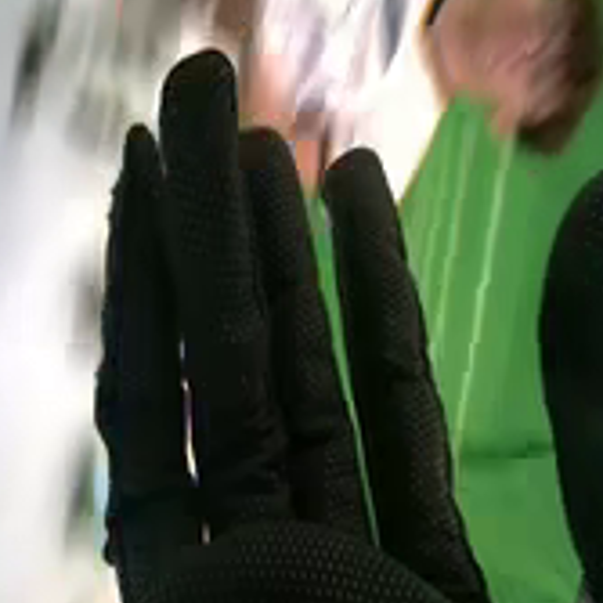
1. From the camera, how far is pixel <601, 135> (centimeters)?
Close to 112.4 cm.
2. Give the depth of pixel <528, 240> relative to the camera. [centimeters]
Depth: 120.0 cm.
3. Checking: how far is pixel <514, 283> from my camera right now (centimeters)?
122.0 cm from the camera.
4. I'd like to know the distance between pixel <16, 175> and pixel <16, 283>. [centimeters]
The distance is about 2.9 cm.
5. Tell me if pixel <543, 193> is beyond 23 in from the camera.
Yes
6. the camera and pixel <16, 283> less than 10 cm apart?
No
